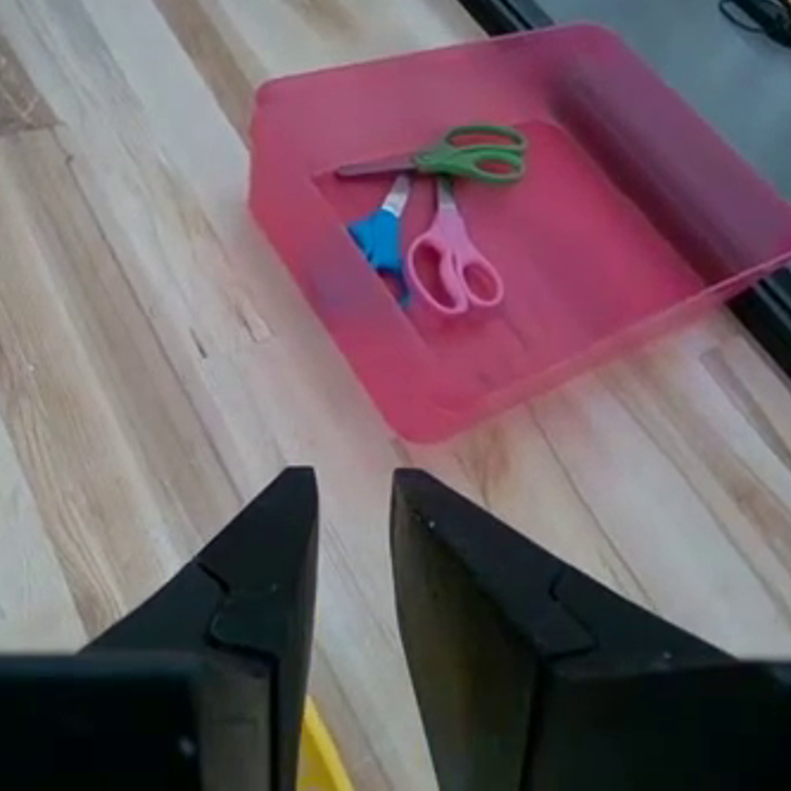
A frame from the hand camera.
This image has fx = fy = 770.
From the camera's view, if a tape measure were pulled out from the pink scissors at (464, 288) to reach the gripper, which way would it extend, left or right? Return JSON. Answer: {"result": "left"}
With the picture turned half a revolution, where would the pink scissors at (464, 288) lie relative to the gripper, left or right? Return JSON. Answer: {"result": "left"}
